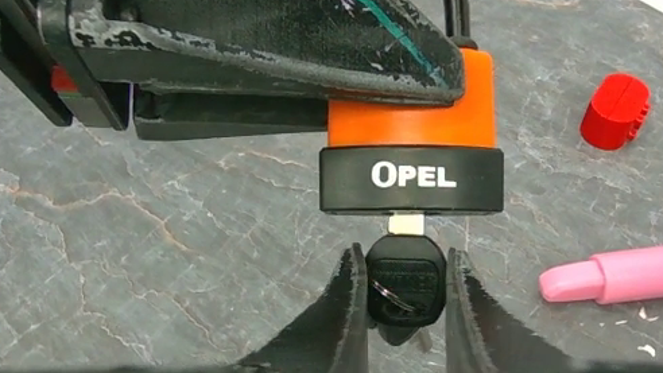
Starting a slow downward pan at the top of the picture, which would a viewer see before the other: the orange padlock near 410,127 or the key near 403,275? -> the orange padlock
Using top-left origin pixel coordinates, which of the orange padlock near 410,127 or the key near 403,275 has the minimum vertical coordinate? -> the orange padlock
